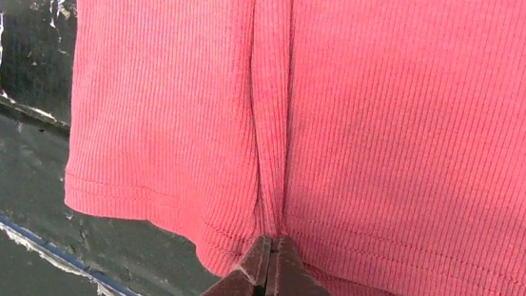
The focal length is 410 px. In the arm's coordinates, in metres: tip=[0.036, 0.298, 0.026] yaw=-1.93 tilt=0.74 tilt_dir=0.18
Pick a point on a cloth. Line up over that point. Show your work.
Cloth: pixel (428, 117)
Going straight down, the gripper lands at: (279, 240)
Gap right in the image ≈ 0.050 m
Gap up in the image ≈ 0.046 m
Image right, in the arm's axes = (cos(yaw), sin(yaw)) = (cos(-1.93), sin(-1.93)) = (-0.352, -0.936)
Image up, in the arm's axes = (-sin(yaw), cos(yaw)) = (0.936, -0.352)
Move = gap right × image right + gap up × image up = 0.050 × (-0.352, -0.936) + 0.046 × (0.936, -0.352) = (0.025, -0.063) m
New position = tip + move = (0.036, 0.298) + (0.025, -0.063) = (0.061, 0.235) m
Length of the move = √(0.025² + (-0.063)²) = 0.068 m
Lined up already (within 0.02 m)? 0.068 ≥ 0.02, so no
